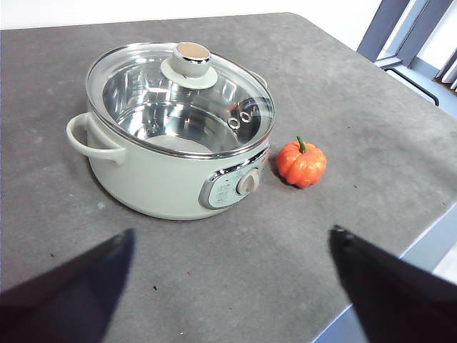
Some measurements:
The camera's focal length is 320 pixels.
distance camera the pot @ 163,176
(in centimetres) Around 36.3 cm.
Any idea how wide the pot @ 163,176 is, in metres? Around 0.226 m.
